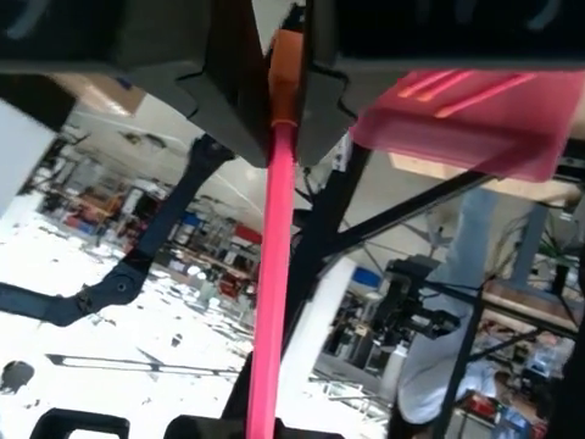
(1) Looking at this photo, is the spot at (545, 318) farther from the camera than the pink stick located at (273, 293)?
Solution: Yes
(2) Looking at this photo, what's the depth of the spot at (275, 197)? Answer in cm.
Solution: 10.1
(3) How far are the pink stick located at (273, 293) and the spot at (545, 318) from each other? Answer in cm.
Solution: 173.6
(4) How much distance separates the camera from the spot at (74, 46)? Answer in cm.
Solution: 3.8
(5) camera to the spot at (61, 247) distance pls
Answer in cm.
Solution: 485.8
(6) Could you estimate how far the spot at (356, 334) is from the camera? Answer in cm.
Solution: 470.6
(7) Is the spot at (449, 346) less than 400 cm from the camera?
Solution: Yes
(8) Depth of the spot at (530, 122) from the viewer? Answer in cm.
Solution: 45.8
